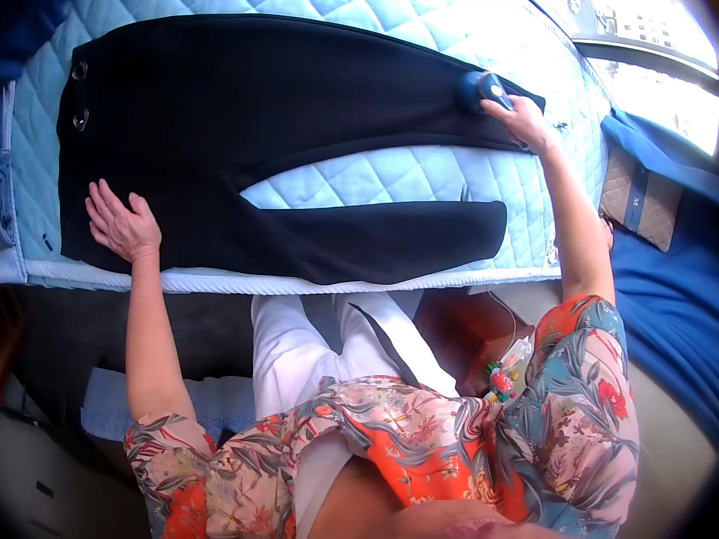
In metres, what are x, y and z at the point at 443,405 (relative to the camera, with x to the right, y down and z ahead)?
(0.066, 0.105, 0.189)

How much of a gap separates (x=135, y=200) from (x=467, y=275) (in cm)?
66.6

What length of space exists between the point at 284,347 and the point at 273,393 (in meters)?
0.106

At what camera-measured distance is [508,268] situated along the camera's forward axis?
2.190ft

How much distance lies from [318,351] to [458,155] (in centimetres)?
45.9

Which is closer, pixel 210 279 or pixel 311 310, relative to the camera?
pixel 210 279

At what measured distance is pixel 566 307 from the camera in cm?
22.4

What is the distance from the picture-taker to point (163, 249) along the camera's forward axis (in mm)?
337

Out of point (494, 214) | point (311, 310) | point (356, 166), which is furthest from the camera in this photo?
point (311, 310)

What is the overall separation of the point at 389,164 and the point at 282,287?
0.883 feet

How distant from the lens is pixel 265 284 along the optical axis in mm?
446

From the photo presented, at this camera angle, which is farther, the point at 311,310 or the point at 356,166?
the point at 311,310

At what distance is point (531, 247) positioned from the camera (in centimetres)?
67.5

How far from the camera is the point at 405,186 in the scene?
0.440 m

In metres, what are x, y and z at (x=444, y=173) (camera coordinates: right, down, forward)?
(0.150, -0.166, 0.451)

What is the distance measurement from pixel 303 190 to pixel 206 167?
0.482 feet

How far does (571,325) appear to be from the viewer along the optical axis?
0.674ft

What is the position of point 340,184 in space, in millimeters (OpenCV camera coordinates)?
(-28, -129, 407)

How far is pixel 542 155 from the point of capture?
0.292 m

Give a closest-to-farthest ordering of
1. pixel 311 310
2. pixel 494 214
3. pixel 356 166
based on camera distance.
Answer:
pixel 356 166, pixel 494 214, pixel 311 310

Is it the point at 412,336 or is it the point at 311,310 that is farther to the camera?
the point at 311,310

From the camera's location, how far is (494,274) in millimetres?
653

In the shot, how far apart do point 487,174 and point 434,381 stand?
0.400 meters
